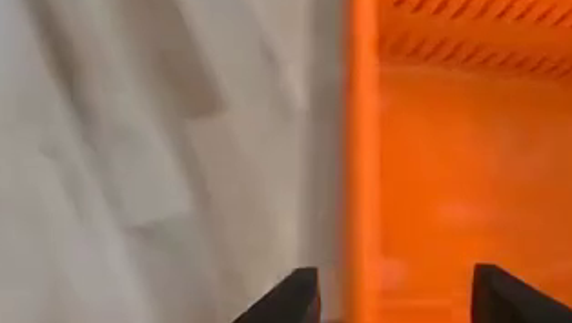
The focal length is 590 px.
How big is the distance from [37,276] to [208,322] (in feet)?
0.319

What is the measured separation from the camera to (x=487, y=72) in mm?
230

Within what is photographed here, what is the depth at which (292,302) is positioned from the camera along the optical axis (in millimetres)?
86

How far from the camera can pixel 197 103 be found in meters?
0.380

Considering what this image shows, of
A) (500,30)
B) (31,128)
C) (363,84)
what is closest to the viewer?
(363,84)

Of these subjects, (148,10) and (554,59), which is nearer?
(554,59)

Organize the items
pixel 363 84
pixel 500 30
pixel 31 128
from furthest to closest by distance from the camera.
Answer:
1. pixel 31 128
2. pixel 500 30
3. pixel 363 84

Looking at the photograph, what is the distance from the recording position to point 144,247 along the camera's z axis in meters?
0.351

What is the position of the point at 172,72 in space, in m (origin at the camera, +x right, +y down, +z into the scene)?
(-0.070, -0.056, 0.382)

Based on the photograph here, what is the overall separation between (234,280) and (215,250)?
0.021 meters

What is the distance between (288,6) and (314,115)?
8.0 cm

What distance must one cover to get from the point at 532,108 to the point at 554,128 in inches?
0.48

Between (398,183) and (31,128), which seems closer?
(398,183)

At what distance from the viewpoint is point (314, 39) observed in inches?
16.02

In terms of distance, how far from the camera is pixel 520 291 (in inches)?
3.45

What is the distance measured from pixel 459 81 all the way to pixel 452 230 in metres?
0.060

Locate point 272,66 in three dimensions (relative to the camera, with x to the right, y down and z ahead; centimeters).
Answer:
(-0.8, -6.2, 39.6)

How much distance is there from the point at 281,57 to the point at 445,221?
0.693ft

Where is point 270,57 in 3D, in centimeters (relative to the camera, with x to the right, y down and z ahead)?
(-0.9, -6.8, 39.7)

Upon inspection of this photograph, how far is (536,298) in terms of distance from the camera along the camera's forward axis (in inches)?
3.31

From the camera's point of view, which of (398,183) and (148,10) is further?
(148,10)

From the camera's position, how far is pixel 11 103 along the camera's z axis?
14.20 inches

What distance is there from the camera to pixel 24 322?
1.084 ft
